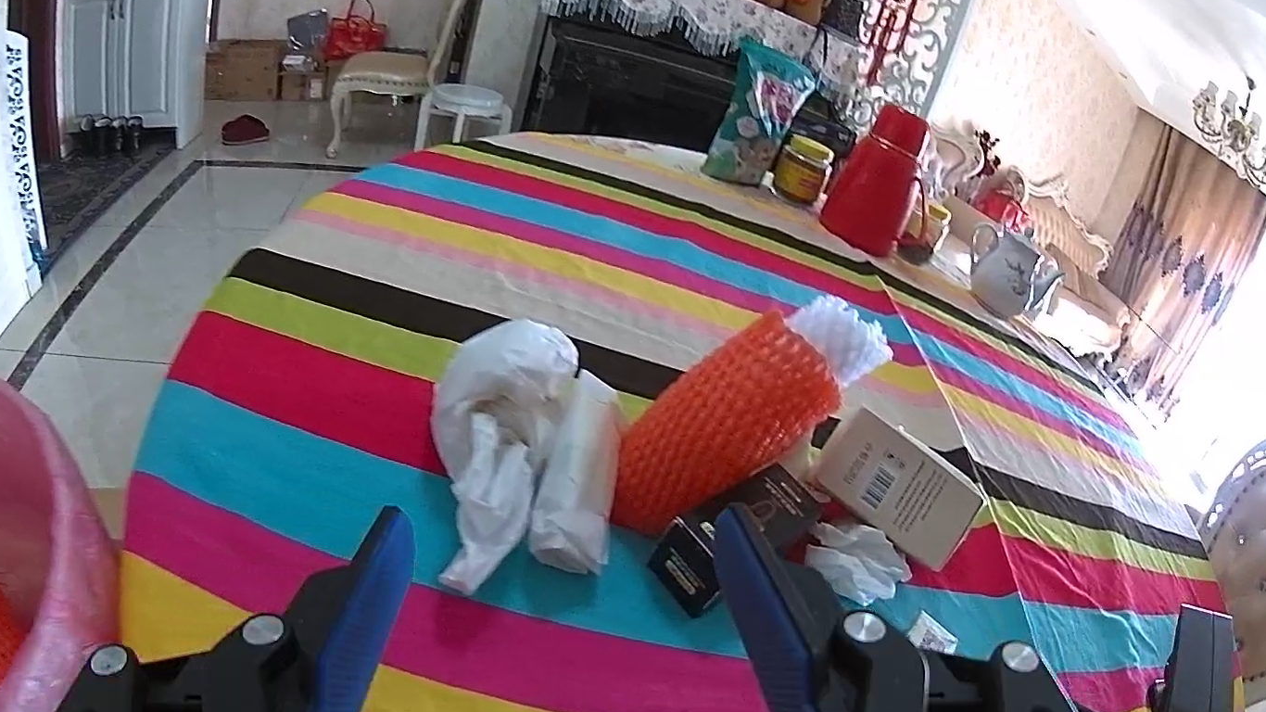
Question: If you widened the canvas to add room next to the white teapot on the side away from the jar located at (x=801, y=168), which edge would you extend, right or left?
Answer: Right

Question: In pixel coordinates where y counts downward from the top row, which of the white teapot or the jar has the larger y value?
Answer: The white teapot

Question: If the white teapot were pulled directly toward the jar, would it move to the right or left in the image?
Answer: Left

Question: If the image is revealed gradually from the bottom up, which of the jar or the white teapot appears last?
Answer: The jar

